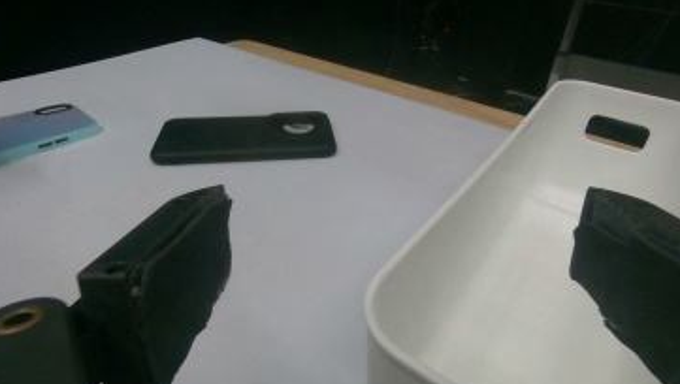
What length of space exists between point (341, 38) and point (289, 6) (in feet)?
0.764

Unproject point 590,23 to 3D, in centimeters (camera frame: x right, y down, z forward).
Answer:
(98.4, -66.2, 154.1)

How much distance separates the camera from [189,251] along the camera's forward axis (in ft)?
0.252

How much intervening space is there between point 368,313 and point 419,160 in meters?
0.273

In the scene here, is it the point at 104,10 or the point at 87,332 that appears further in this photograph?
the point at 104,10

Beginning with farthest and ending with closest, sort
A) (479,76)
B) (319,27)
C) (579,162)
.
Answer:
(479,76)
(319,27)
(579,162)

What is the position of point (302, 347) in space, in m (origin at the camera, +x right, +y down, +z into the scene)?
(-0.020, 0.082, 0.218)

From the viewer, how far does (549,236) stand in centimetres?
28.9

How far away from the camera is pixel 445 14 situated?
1.896 meters

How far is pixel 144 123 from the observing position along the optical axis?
427 millimetres

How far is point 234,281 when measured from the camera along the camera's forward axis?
0.836 ft

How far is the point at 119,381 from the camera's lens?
68 mm

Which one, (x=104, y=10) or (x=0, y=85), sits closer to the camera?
(x=0, y=85)

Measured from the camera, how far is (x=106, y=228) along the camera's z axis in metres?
0.293

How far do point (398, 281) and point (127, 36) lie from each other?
4.237ft

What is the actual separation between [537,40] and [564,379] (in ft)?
6.166

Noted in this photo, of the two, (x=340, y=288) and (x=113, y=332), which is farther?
(x=340, y=288)

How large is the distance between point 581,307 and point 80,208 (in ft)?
1.147

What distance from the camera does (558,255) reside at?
274mm

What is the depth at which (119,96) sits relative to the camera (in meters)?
0.481

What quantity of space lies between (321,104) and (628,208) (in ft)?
1.382

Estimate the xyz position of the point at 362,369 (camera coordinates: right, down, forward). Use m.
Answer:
(0.012, 0.090, 0.207)

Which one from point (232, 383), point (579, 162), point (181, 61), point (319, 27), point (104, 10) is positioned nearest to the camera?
point (232, 383)
